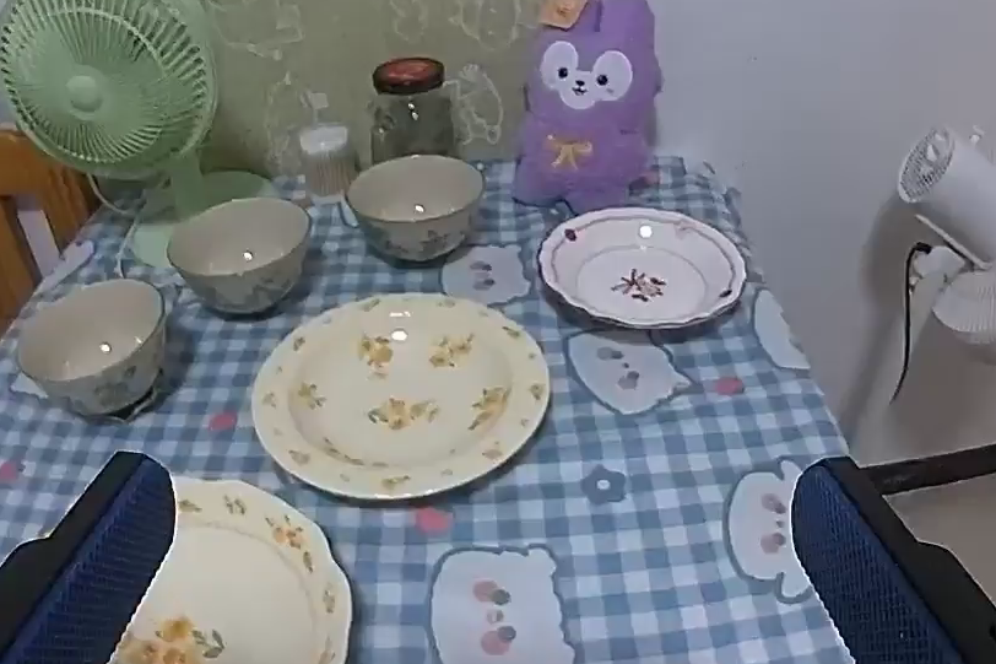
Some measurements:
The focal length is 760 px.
the jar at pixel (415, 109) aperture needed: 3.0 inches
the small plate at pixel (395, 398) est. width: 8.0 inches
shallower of the purple plush at pixel (593, 87) and the small plate at pixel (395, 398): the small plate
the green fan at pixel (102, 43) depth estimate: 21.0 inches
